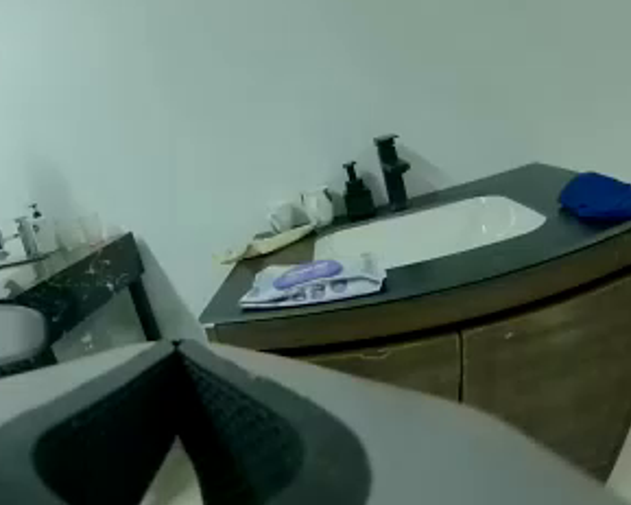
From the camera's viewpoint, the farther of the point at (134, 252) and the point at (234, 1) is the point at (134, 252).
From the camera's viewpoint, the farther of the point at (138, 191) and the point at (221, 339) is the point at (138, 191).
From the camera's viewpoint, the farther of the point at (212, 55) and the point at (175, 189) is the point at (175, 189).
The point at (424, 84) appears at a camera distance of 83.7 cm.
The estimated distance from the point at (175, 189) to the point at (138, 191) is 13.6 cm.
